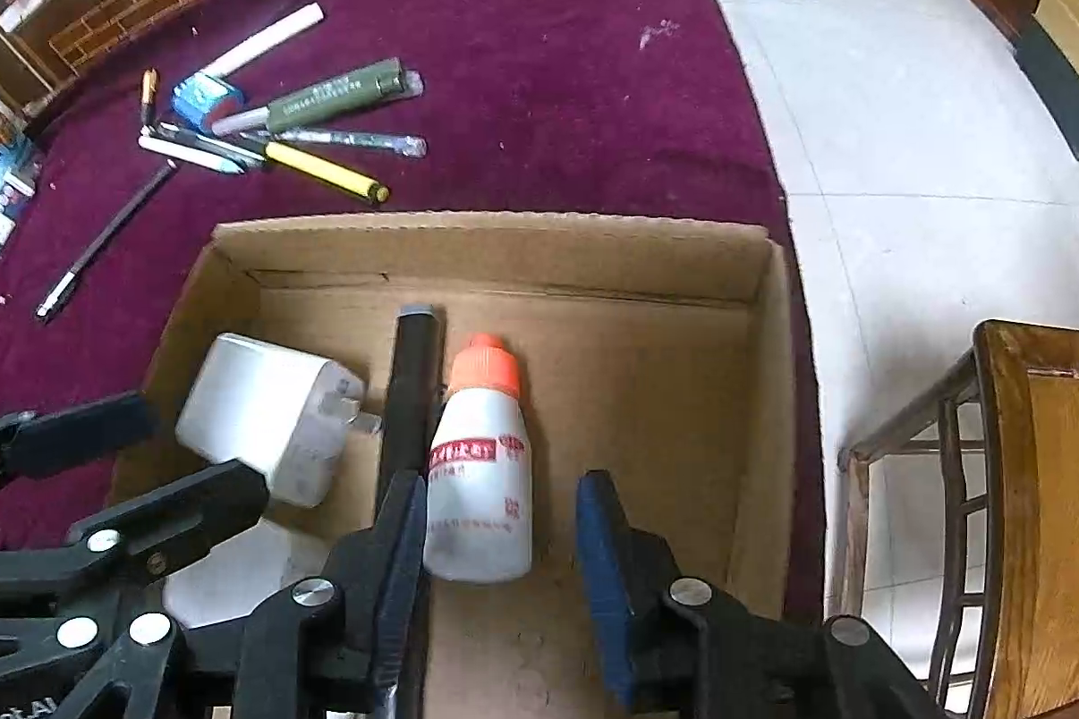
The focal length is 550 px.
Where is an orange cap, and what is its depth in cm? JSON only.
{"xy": [485, 367], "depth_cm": 16.1}
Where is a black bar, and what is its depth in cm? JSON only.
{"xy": [414, 391], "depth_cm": 17.1}
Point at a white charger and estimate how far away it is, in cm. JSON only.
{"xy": [271, 430], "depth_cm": 16.1}
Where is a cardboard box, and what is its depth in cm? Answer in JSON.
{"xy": [489, 224], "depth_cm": 15.7}
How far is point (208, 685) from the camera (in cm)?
6.2
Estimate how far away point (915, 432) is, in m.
0.57
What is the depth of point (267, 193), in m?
0.26
